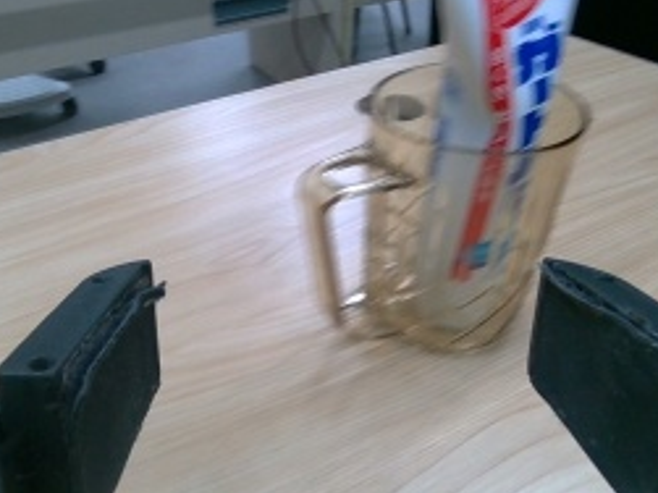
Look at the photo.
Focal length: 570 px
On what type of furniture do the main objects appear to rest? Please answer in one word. Table
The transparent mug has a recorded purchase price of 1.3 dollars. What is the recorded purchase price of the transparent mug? 1.3 dollars
camera to the surface at 334,82 distance pls
Give it in centimetres. Answer in JSON. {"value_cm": 48.5}
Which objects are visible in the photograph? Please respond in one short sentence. A transparent amber mug holding a toothpaste tube stands on a table between two dark gripper fingers.
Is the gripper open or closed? It is open.
